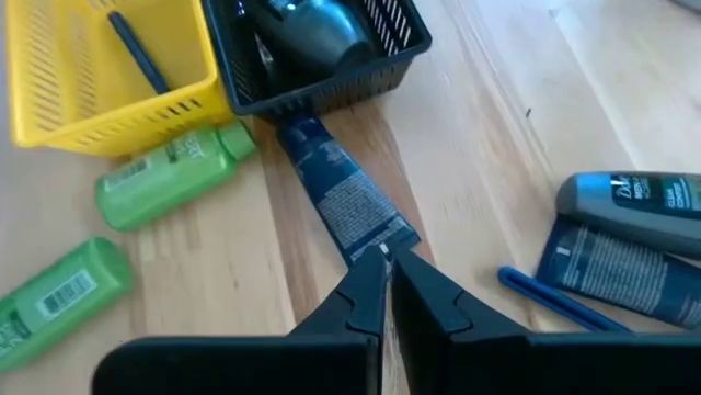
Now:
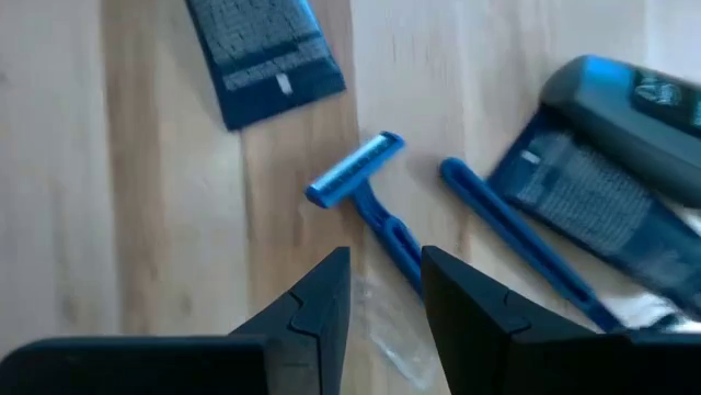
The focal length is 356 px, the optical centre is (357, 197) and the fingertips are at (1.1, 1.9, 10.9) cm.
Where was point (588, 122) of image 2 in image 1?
[592, 220]
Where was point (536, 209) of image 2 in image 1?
[578, 288]
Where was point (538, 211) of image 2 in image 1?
[580, 289]
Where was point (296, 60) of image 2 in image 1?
[388, 233]
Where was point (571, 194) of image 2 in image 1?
[601, 271]
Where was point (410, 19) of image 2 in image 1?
[450, 186]
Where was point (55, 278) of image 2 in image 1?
out of view
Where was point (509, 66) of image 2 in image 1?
[526, 195]
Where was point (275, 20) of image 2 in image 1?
[372, 215]
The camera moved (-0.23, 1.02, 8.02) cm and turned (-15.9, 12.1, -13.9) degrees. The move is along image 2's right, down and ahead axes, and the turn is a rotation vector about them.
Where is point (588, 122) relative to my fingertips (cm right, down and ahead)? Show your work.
Match in image 1: (592, 220)
Lens distortion: small
With the camera's turn undone = (592, 220) rotated by (15.9, -12.1, 13.9) degrees = (497, 166)
Shift in x = 497 − 588 = -91 px
Pixels from centre = 497 − 357 = 140 px
Depth = (focal length × move right − pixels from centre × move ahead) ÷ shift = (356 × (-0.23) − 140 × 8.02) ÷ (-91) = (-81.88 − 1122.8) ÷ (-91) = -1204.68 ÷ (-91) = 13.2 cm
Right of the camera = (x − centre x) × depth ÷ focal length = (588 − 357) × 13.2 ÷ 356 = 8.6 cm
Down from the camera = (y − centre y) × depth ÷ focal length = (122 − 197) × 13.2 ÷ 356 = -2.8 cm
Offset = (right, down, depth) − fingertips = (8.6, -2.8, 13.2) − (1.1, 1.9, 10.9) = (7.5, -4.7, 2.3) cm
If I closed now, would that point be between the fingertips? no
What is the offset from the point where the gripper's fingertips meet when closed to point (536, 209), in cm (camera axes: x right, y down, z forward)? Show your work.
Match in image 1: (578, 288)
Lens distortion: small
With the camera's turn undone = (578, 288) rotated by (15.9, -12.1, 13.9) degrees = (465, 219)
Shift in x = 465 − 536 = -71 px
Pixels from centre = 465 − 357 = 108 px
Depth = (focal length × move right − pixels from centre × move ahead) ÷ shift = (356 × (-0.23) − 108 × 8.02) ÷ (-71) = (-81.88 − 866.16) ÷ (-71) = -948.04 ÷ (-71) = 13.4 cm
Right of the camera = (x − centre x) × depth ÷ focal length = (536 − 357) × 13.4 ÷ 356 = 6.7 cm
Down from the camera = (y − centre y) × depth ÷ focal length = (209 − 197) × 13.4 ÷ 356 = 0.5 cm
Offset = (right, down, depth) − fingertips = (6.7, 0.5, 13.4) − (1.1, 1.9, 10.9) = (5.6, -1.4, 2.5) cm
If I closed now, would that point be between the fingertips? no
